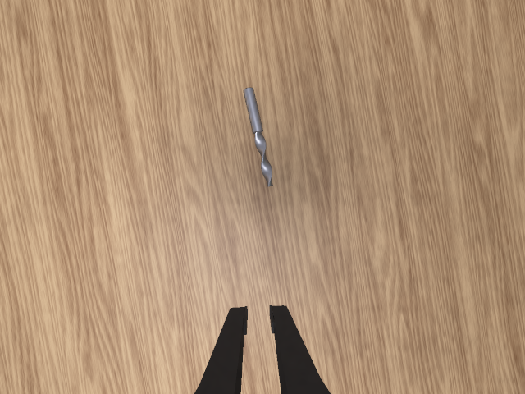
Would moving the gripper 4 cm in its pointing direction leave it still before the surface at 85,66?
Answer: Yep
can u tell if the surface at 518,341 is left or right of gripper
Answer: Right
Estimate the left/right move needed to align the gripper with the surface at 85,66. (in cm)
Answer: Left by 13.4 cm
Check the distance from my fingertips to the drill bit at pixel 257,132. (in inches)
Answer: Roughly 5.3 in
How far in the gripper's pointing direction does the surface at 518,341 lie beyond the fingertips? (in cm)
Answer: Roughly 9.2 cm
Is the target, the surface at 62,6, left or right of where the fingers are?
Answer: Left
